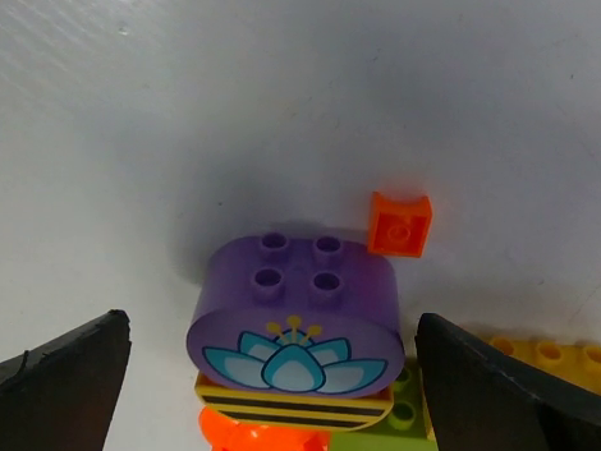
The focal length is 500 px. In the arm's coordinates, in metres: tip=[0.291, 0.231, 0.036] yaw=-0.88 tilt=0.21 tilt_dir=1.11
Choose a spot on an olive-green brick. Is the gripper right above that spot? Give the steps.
Olive-green brick: at (407, 432)
Spot straight below the gripper: (271, 322)
Gap right in the picture ≈ 0.046 m
Gap up in the picture ≈ -0.045 m
Picture right, in the arm's axes = (cos(yaw), sin(yaw)) = (cos(-0.88), sin(-0.88)) = (0.637, -0.771)
Picture up, in the arm's axes = (-sin(yaw), cos(yaw)) = (0.771, 0.637)
Move = gap right × picture right + gap up × picture up = 0.046 × (0.637, -0.771) + (-0.045) × (0.771, 0.637) = (-0.005, -0.064) m
New position = tip + move = (0.291, 0.231) + (-0.005, -0.064) = (0.286, 0.167) m
Length of the move = √((-0.005)² + (-0.064)²) = 0.064 m
Lined up (within 0.02 m)? 0.064 ≥ 0.02, so no
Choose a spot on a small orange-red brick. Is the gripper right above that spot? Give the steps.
Small orange-red brick: at (399, 222)
Spot straight below the gripper: (271, 322)
Gap right in the picture ≈ 0.035 m
Gap up in the picture ≈ 0.028 m
Picture right, in the arm's axes = (cos(yaw), sin(yaw)) = (cos(-0.88), sin(-0.88)) = (0.637, -0.771)
Picture up, in the arm's axes = (-sin(yaw), cos(yaw)) = (0.771, 0.637)
Move = gap right × picture right + gap up × picture up = 0.035 × (0.637, -0.771) + 0.028 × (0.771, 0.637) = (0.044, -0.009) m
New position = tip + move = (0.291, 0.231) + (0.044, -0.009) = (0.335, 0.222) m
Length of the move = √(0.044² + (-0.009)²) = 0.045 m
Lined up (within 0.02 m)? 0.045 ≥ 0.02, so no
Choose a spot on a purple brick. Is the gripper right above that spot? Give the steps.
Purple brick: at (298, 302)
Spot straight below the gripper: (271, 322)
Gap right in the picture ≈ 0.009 m
Gap up in the picture ≈ 0.014 m
Picture right, in the arm's axes = (cos(yaw), sin(yaw)) = (cos(-0.88), sin(-0.88)) = (0.637, -0.771)
Picture up, in the arm's axes = (-sin(yaw), cos(yaw)) = (0.771, 0.637)
Move = gap right × picture right + gap up × picture up = 0.009 × (0.637, -0.771) + 0.014 × (0.771, 0.637) = (0.017, 0.002) m
New position = tip + move = (0.291, 0.231) + (0.017, 0.002) = (0.308, 0.233) m
Length of the move = √(0.017² + 0.002²) = 0.017 m
Lined up (within 0.02 m)? 0.017 < 0.02, so yes
